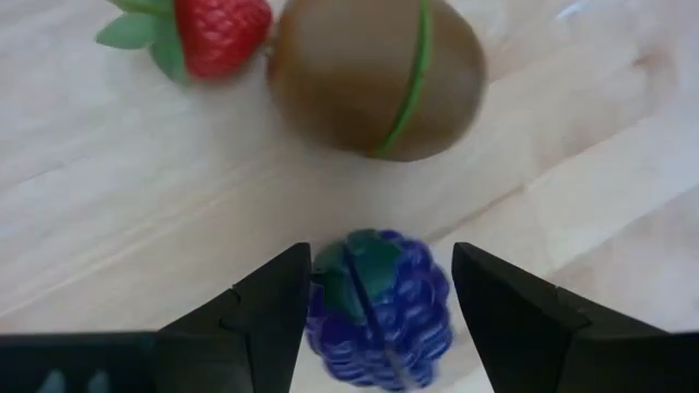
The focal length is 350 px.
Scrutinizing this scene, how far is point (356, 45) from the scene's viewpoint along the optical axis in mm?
86

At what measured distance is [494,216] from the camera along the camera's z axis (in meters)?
0.15

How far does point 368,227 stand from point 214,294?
0.06m

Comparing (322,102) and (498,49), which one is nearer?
(322,102)

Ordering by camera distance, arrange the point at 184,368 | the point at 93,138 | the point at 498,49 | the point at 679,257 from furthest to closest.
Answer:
the point at 679,257
the point at 498,49
the point at 93,138
the point at 184,368

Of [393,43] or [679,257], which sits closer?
[393,43]

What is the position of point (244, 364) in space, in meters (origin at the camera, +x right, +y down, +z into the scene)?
(-0.018, 0.027, 0.058)

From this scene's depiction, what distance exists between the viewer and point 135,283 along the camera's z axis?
121 millimetres

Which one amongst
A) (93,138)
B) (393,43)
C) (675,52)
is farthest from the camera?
(675,52)

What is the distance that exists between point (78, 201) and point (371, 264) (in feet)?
0.32

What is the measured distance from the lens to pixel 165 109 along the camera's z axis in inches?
4.54

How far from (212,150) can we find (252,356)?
0.263 feet

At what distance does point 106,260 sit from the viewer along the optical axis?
4.62 inches

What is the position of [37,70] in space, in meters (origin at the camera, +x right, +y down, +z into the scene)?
(-0.095, -0.039, 0.105)

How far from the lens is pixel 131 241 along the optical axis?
11.8 cm

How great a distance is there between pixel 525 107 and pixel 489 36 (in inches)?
1.31

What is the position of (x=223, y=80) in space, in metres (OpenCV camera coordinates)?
(-0.043, -0.040, 0.118)

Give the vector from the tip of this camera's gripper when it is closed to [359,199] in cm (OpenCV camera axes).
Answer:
(-0.7, -1.9, 2.7)

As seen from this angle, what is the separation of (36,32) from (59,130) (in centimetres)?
2.9

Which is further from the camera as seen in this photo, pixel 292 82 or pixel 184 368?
pixel 292 82

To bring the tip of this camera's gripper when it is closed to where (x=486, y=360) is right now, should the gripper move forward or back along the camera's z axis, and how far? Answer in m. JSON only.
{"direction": "back", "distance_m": 0.024}

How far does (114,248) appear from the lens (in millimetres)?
117

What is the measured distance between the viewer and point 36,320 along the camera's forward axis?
11.5cm

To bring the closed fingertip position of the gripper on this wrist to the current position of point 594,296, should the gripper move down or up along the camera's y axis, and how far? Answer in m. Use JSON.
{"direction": "down", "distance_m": 0.029}

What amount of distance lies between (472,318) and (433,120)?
5.4 cm

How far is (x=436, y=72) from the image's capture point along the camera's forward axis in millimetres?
91

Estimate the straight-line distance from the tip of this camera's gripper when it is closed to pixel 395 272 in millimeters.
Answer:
7
